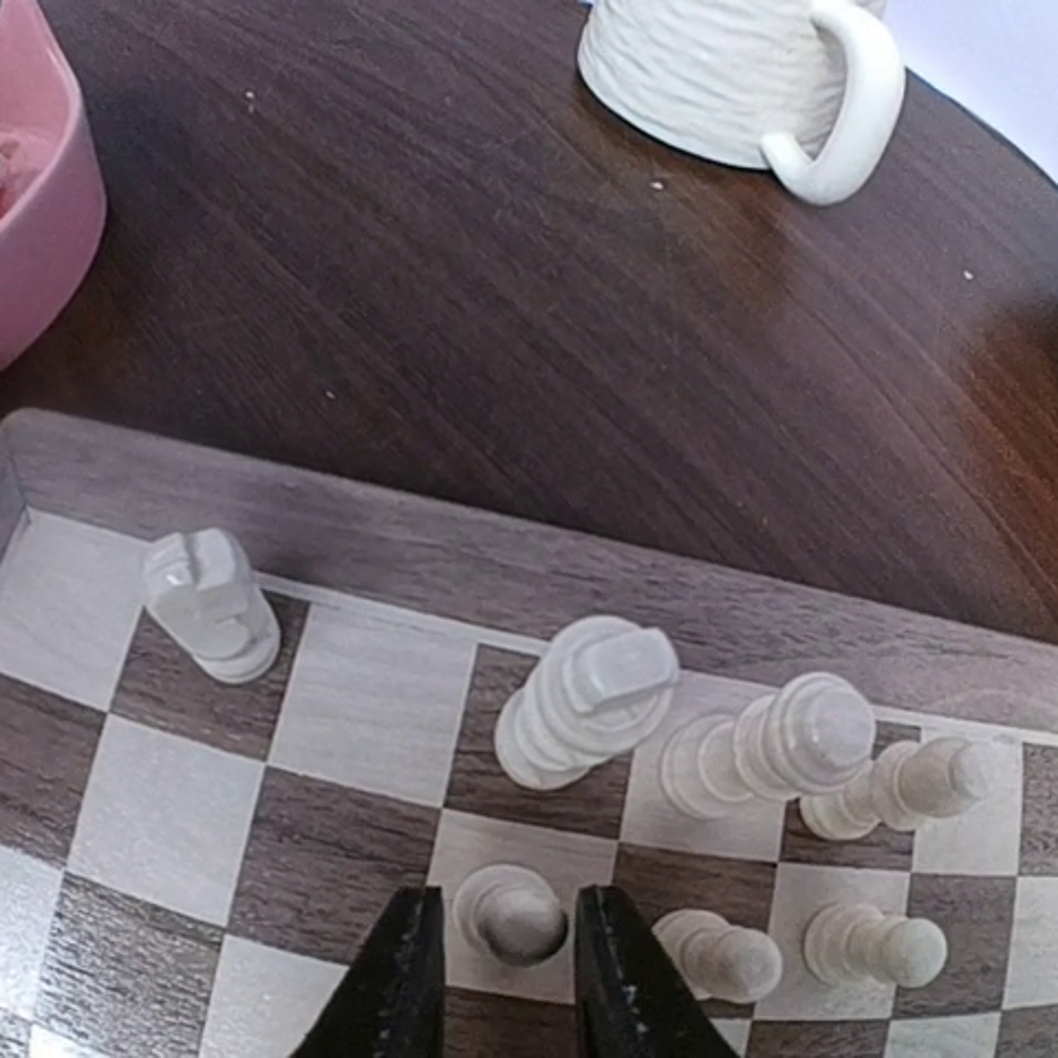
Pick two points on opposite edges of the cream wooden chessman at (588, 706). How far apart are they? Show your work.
True span ≈ 1.5 cm
Edges: (535, 667), (638, 743)
Apparent span = √((638 − 535)² + (743 − 667)²) = 128 px
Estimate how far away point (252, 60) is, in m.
0.233
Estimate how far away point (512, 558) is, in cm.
13.8
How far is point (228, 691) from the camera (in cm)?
12.2
